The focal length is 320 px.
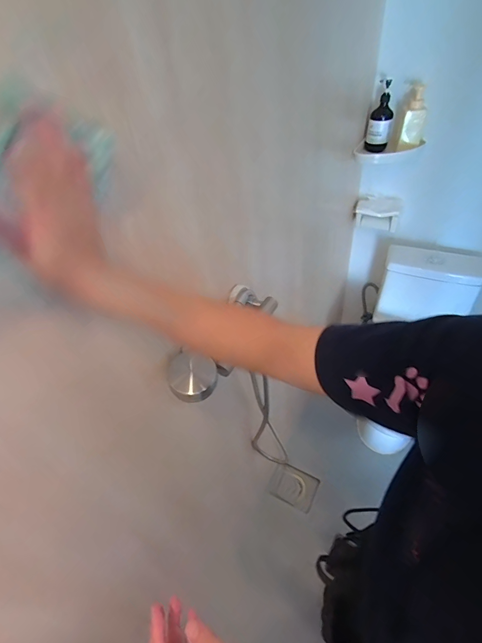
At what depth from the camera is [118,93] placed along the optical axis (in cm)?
32.7

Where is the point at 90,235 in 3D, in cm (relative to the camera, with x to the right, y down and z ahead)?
(-14.5, -8.4, 31.3)

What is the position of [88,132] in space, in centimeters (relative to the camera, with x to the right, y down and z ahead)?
(-14.2, -17.6, 30.2)

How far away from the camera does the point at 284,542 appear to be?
109.9cm

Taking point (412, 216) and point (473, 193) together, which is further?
point (412, 216)

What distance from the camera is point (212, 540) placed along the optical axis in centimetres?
104.1

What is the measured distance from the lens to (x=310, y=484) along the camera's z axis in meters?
1.35

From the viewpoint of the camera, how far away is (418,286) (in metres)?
1.24

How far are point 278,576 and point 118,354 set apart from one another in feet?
3.53

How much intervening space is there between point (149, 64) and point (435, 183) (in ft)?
3.58

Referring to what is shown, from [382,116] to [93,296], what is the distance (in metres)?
1.18

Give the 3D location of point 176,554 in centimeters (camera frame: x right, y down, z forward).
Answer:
(-15.5, 56.5, 78.5)

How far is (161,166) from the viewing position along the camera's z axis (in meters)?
0.40

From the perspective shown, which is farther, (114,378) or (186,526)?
(186,526)

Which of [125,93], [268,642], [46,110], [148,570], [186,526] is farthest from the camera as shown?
[268,642]

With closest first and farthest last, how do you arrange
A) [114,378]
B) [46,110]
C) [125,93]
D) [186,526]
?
[46,110] → [125,93] → [114,378] → [186,526]

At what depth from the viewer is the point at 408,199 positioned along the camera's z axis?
122.9 centimetres

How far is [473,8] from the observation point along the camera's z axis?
0.55 metres

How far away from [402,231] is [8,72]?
4.813 ft

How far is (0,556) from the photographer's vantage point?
0.35 m

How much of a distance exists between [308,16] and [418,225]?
2.738 feet

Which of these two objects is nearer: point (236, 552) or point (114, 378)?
point (114, 378)

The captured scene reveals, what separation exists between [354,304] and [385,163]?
0.71m
